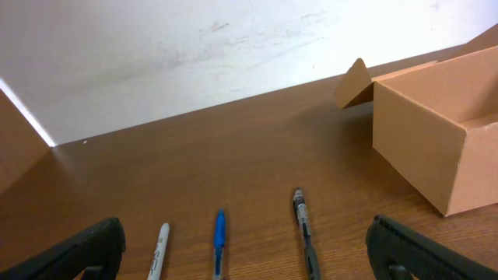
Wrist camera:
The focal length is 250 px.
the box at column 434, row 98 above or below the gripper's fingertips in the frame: above
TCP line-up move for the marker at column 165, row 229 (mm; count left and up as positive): [104, -165]
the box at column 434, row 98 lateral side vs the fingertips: right
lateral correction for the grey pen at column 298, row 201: right
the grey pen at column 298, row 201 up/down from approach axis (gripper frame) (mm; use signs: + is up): -125
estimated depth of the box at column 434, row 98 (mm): 332
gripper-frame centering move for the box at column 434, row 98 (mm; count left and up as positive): [-245, -23]
